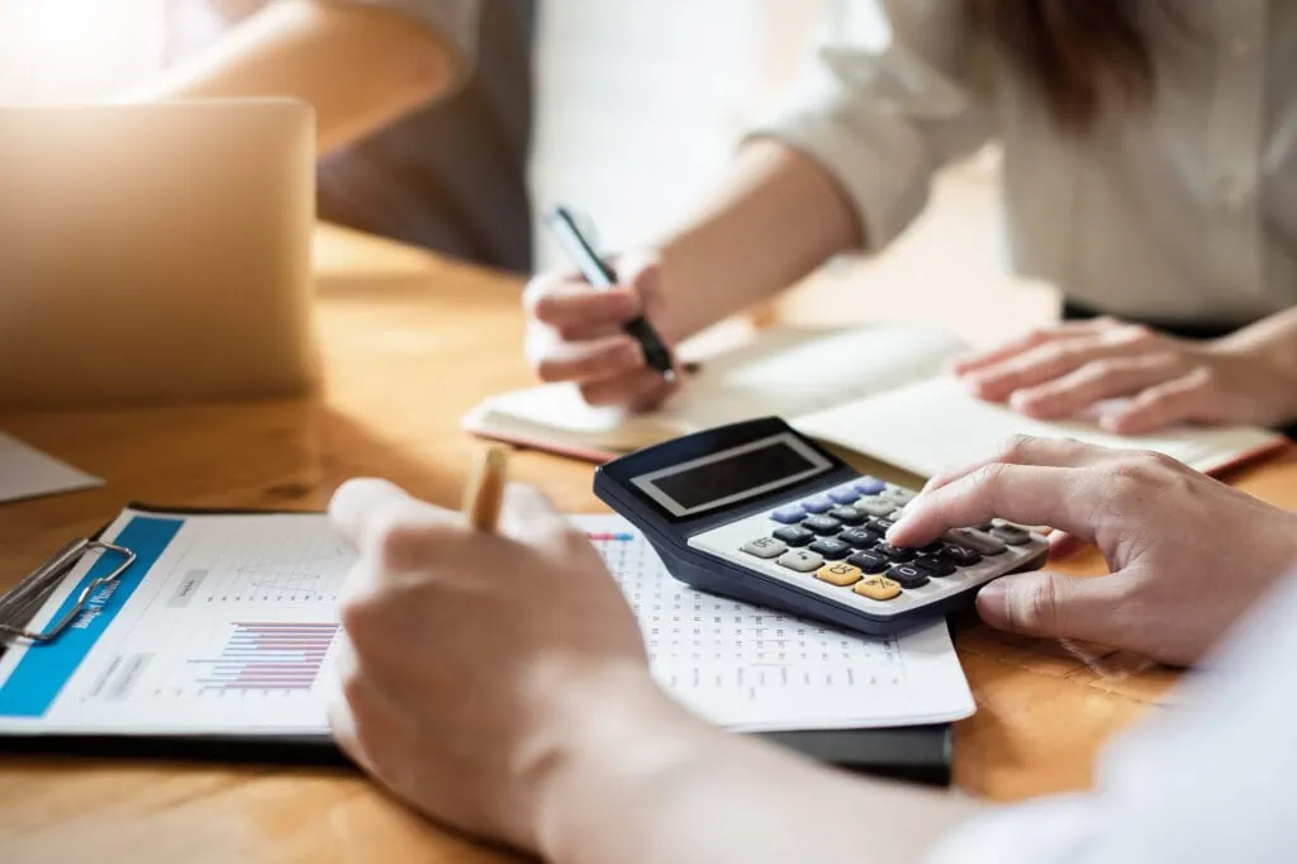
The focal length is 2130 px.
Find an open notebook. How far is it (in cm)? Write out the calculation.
Location: (834, 402)
Edge pixels: (484, 402), (1282, 441)
Span in the image = √((1282 − 484)² + (441 − 402)²) = 799 px
True span ≈ 35.7 cm
Distance from the camera = focal length × true span / span in the image = 2130 × 35.7 / 799 = 95.2 cm
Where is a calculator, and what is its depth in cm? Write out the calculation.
Location: (801, 531)
Edge pixels: (594, 476), (1037, 565)
Span in the image = √((1037 − 594)² + (565 − 476)²) = 452 px
True span ≈ 16.4 cm
Distance from the camera = focal length × true span / span in the image = 2130 × 16.4 / 452 = 77.3 cm
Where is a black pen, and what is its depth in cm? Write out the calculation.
Location: (606, 281)
Edge pixels: (551, 209), (674, 381)
Span in the image = √((674 − 551)² + (381 − 209)²) = 211 px
True span ≈ 9.9 cm
Distance from the camera = focal length × true span / span in the image = 2130 × 9.9 / 211 = 99.9 cm
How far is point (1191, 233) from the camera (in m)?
1.188
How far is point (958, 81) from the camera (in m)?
1.210
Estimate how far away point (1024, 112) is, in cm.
120.7
